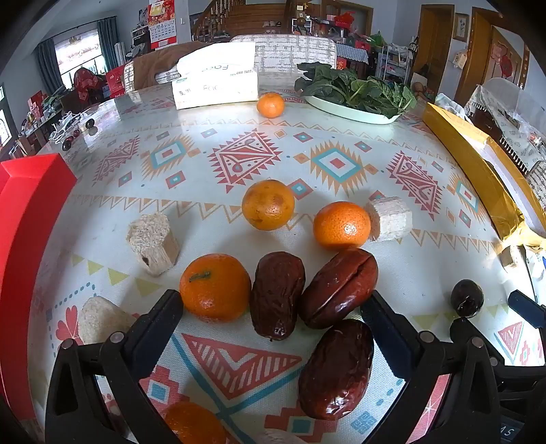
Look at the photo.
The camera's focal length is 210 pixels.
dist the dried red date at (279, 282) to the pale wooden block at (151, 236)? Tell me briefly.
Approximately 8.1 cm.
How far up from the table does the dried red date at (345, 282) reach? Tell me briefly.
I'd say 3.1 cm.
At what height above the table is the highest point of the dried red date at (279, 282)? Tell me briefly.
It reaches 2.6 cm.
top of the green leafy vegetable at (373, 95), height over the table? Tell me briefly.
It reaches 5.9 cm.
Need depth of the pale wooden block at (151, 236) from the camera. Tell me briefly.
Its depth is about 11.2 cm.
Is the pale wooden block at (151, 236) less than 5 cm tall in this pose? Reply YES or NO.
YES
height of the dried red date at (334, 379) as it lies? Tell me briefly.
Its top is 2.9 cm up.
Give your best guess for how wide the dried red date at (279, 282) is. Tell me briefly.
That'd be about 2.2 cm.
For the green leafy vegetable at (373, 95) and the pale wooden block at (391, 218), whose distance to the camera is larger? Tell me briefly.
I think the green leafy vegetable.
